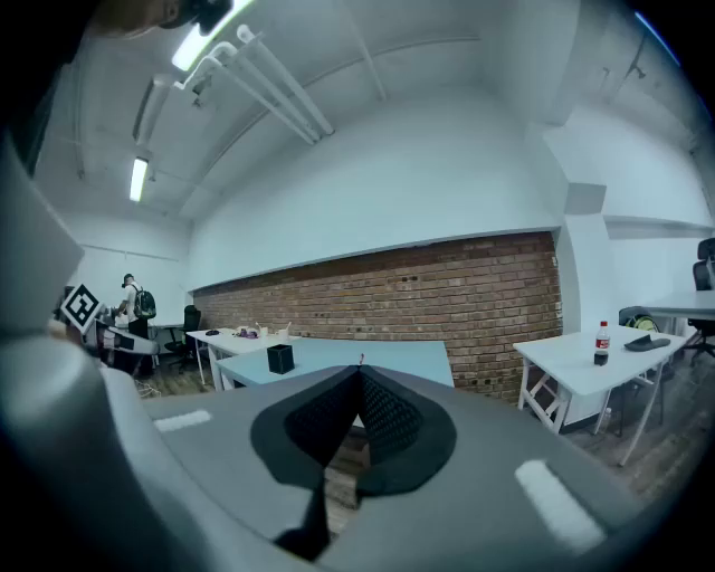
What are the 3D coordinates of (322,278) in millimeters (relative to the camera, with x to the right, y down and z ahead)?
(-317, -50, 1403)

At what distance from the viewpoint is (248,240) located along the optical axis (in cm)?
170.7

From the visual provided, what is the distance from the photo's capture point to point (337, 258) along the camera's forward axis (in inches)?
49.66

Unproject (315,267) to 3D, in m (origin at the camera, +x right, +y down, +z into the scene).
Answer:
(-0.385, -0.148, 1.437)

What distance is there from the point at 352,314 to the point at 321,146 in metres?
1.60

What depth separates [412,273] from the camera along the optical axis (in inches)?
43.48

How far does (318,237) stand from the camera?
1.28m

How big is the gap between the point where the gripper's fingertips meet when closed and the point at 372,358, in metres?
0.80

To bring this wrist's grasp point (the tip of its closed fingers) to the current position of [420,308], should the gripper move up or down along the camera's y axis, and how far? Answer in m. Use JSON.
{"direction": "down", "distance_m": 0.107}

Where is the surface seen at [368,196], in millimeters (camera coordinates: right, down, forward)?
(58, -632, 1124)

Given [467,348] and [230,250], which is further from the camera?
[230,250]

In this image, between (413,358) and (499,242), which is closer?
(413,358)

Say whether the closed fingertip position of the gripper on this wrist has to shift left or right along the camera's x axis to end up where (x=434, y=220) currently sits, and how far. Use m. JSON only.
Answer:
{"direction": "right", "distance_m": 0.455}

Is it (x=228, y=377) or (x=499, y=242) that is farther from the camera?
(x=499, y=242)

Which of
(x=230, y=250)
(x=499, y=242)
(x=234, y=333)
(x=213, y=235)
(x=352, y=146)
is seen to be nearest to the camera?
(x=499, y=242)

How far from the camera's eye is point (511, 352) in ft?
2.63

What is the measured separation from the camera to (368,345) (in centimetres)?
106.5

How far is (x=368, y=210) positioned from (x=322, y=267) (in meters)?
0.60

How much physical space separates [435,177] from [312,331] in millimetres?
1503

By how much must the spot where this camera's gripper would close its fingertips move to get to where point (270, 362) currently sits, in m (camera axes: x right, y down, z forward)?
(-0.395, 0.299, 0.567)

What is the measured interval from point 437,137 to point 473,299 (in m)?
1.16

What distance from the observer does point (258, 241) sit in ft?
5.29

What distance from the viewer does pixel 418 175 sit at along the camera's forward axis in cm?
98.3

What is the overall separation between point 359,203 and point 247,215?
1534 mm

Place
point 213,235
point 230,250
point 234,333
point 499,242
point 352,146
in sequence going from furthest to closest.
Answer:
point 213,235 > point 230,250 > point 234,333 > point 352,146 > point 499,242

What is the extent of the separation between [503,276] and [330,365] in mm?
1121

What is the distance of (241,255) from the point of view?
5.734ft
